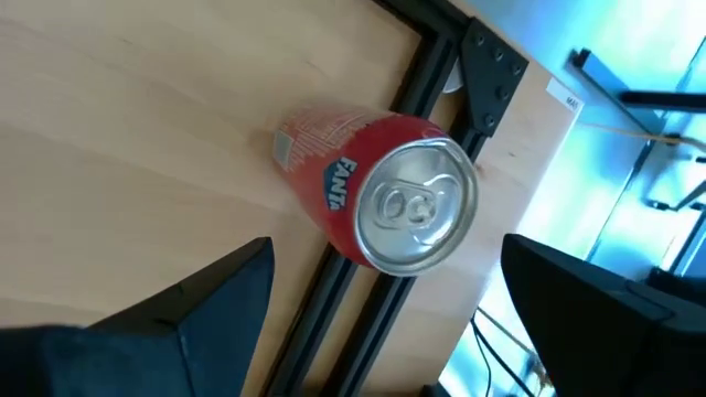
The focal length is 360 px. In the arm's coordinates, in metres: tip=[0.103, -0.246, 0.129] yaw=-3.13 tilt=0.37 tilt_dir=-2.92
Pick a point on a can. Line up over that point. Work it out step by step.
Can: at (376, 170)
Spot straight below the gripper: (365, 239)
Offset right in the image ≈ 0.003 m
Offset up in the image ≈ 0.024 m
Image right, in the arm's axes = (cos(yaw), sin(yaw)) = (cos(-3.13), sin(-3.13)) = (-1.000, -0.012)
Image up, in the arm's axes = (-sin(yaw), cos(yaw)) = (0.012, -1.000)
Move = offset right · image right + offset up · image up = 0.003 · (-1.000, -0.012) + 0.024 · (0.012, -1.000) = (-0.003, -0.024) m
New position = tip + move = (0.103, -0.246) + (-0.003, -0.024) = (0.100, -0.270) m
Distance to move = √((-0.003)² + (-0.024)²) = 0.024 m
Lined up before the move (within 0.02 m)? 0.024 ≥ 0.02, so no
